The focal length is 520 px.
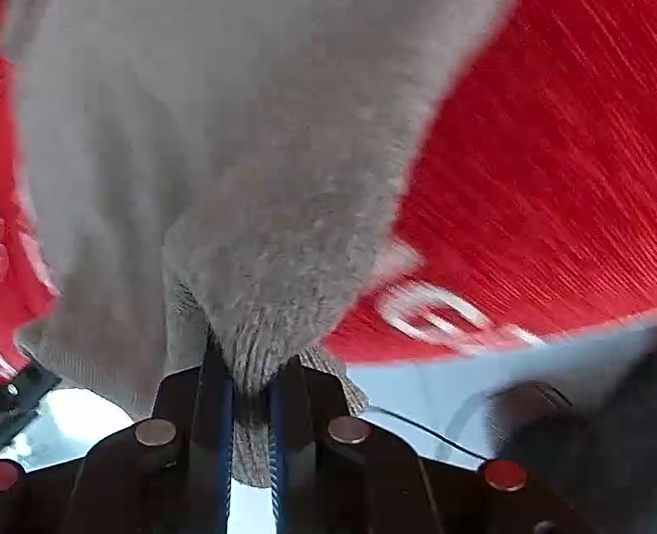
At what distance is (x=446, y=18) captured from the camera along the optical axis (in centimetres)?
11.0

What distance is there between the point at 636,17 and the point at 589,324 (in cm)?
9.1

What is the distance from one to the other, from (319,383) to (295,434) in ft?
0.052

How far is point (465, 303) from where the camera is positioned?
0.520 ft

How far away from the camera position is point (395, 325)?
0.596 feet

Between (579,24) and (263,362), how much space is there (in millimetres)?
102

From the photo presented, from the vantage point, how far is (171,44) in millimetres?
190

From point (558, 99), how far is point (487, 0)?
0.094ft

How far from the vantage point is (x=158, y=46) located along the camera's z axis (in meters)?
0.196

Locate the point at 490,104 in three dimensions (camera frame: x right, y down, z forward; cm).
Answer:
(4.1, -3.9, 11.9)

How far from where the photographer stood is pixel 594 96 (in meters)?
0.103

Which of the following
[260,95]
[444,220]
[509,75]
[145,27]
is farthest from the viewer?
[145,27]

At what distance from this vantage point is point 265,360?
4.19 inches

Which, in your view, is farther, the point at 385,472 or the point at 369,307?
the point at 369,307

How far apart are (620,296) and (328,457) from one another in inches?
3.83

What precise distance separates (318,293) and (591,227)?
0.073 meters

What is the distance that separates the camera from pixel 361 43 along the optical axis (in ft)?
0.423

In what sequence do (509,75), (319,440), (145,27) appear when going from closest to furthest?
(319,440), (509,75), (145,27)

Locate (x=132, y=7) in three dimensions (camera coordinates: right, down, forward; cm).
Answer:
(-8.9, -12.0, 20.3)

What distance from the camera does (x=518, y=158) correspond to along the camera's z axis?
0.122 meters

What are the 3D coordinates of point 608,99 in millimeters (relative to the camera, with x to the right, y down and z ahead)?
(66, -35, 102)

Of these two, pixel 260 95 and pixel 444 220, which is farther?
pixel 260 95

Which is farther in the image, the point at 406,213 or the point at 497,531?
the point at 406,213
